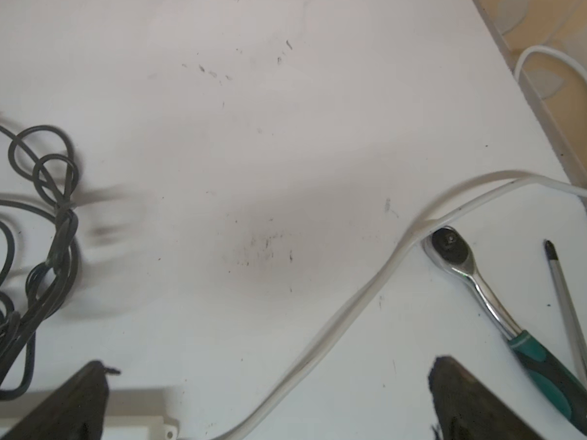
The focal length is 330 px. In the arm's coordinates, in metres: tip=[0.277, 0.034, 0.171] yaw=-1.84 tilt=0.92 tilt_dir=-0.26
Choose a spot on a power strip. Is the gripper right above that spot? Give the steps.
Power strip: pixel (134, 439)
Spot straight below the gripper: (268, 373)
Error right in the image ≈ -0.084 m
Error up in the image ≈ -0.035 m
Image right, in the arm's axes = (cos(yaw), sin(yaw)) = (cos(-1.84), sin(-1.84)) = (-0.266, -0.964)
Image up, in the arm's axes = (-sin(yaw), cos(yaw)) = (0.964, -0.266)
Move = error right · image right + error up · image up = -0.084 · (-0.266, -0.964) + (-0.035) · (0.964, -0.266) = (-0.011, 0.090) m
New position = tip + move = (0.277, 0.034) + (-0.011, 0.090) = (0.266, 0.124) m
Length of the move = √((-0.011)² + 0.090²) = 0.091 m
Lined up (within 0.02 m)? 0.091 ≥ 0.02, so no
